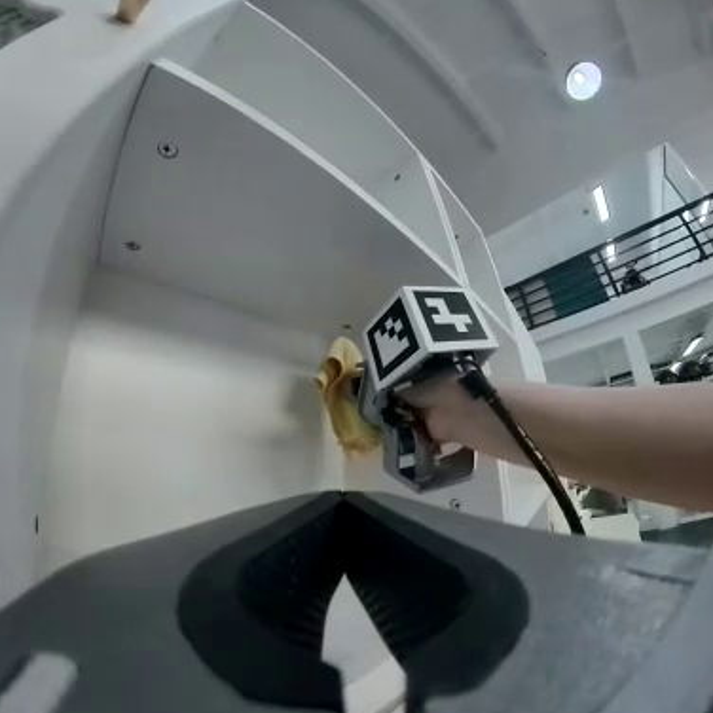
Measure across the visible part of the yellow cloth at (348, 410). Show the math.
Actual span ≈ 14.4 cm
Edge pixels: (332, 343), (358, 452)
Apparent span = √((358 − 332)² + (452 − 343)²) = 112 px
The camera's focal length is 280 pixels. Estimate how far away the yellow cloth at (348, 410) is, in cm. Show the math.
Distance = focal length × actual span ÷ apparent span = 280 × 14.4 ÷ 112 = 36.0 cm
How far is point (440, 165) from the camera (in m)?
3.051
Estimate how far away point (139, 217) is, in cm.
22.0
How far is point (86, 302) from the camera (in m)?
0.250
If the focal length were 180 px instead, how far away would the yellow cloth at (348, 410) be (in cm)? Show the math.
Distance = focal length × actual span ÷ apparent span = 180 × 14.4 ÷ 112 = 23.1 cm
